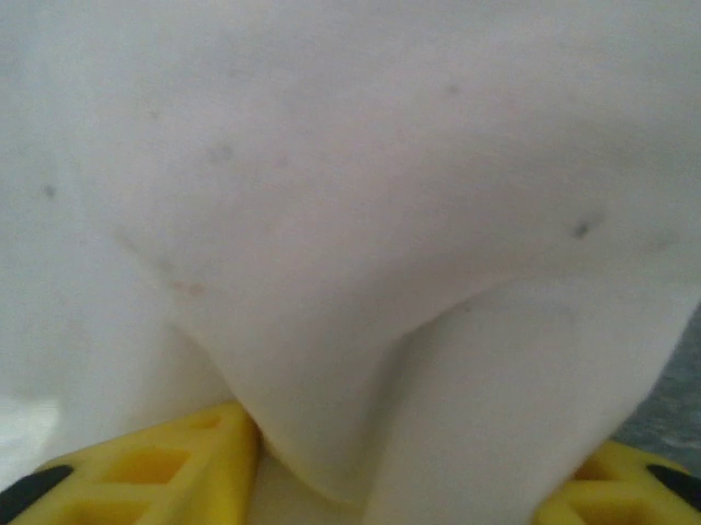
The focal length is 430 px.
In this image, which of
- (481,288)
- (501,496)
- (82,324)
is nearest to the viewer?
(501,496)

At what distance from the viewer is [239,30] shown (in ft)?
0.31

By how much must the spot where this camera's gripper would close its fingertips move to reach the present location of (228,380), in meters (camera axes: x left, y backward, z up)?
(0.028, 0.000, 0.009)

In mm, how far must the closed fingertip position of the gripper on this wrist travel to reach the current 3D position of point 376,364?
17

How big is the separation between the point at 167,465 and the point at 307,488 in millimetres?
31

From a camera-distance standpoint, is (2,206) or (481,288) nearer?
(481,288)

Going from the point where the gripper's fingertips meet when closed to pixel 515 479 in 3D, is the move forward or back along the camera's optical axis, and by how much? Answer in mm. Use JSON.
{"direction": "back", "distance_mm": 32}

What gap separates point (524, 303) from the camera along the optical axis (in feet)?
0.26

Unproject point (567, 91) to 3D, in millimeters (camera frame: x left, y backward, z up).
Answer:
(-41, -82, 32)

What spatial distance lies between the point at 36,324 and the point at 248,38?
0.09m

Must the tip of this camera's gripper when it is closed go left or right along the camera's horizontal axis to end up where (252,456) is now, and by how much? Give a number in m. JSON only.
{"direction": "left", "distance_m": 0.020}

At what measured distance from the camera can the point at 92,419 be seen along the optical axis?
10.2cm

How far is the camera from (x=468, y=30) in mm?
87

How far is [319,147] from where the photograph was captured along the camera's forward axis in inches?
3.64

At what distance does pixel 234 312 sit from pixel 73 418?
0.05 meters

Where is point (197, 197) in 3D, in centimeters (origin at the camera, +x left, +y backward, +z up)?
(3.6, -9.7, 1.4)

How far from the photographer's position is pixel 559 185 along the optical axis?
0.269 feet

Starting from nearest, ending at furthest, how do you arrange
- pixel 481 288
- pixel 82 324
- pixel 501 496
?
pixel 501 496 < pixel 481 288 < pixel 82 324

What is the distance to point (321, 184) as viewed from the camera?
0.09 meters

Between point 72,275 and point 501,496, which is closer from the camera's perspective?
point 501,496

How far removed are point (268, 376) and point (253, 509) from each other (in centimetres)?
2.5

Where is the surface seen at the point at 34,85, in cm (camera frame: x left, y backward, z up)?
(8.1, -10.8, 4.4)

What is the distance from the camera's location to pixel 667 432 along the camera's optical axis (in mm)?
85

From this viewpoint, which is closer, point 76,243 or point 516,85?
point 516,85

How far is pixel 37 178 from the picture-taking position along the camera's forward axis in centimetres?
10.9

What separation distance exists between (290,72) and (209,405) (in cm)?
7.6

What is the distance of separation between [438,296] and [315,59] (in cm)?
5.8
